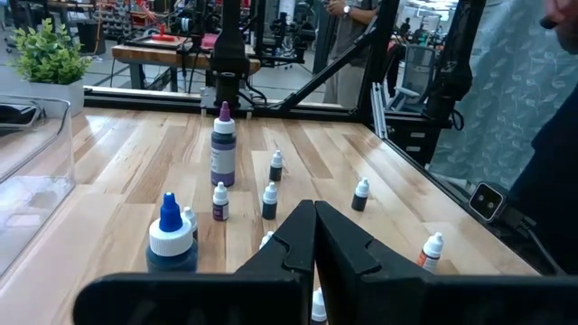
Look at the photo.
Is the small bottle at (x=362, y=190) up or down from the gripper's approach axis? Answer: down
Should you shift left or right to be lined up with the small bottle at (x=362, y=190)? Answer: right
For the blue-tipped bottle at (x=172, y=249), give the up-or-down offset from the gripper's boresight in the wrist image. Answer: down: 61 mm
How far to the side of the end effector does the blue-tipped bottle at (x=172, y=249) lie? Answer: left: 88 mm
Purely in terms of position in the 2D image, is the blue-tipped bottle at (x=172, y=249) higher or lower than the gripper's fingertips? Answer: lower
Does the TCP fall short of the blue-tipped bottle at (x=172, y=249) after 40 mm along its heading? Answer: yep
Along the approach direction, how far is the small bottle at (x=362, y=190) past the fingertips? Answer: 273 mm
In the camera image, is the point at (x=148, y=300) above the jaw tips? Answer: nope
